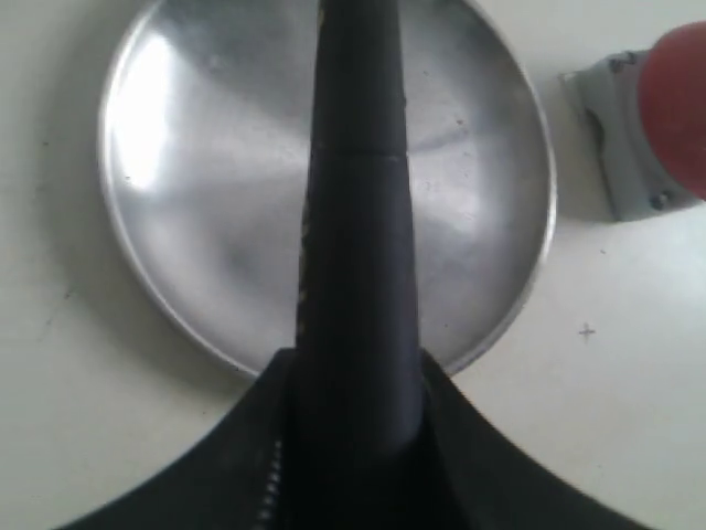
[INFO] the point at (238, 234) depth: 233 millimeters
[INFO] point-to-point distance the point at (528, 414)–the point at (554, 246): 85 millimeters
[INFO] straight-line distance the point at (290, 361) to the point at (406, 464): 31 millimeters
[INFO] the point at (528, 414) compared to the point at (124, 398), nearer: the point at (124, 398)
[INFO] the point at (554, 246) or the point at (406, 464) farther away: the point at (554, 246)
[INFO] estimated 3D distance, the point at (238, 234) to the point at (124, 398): 78 millimeters
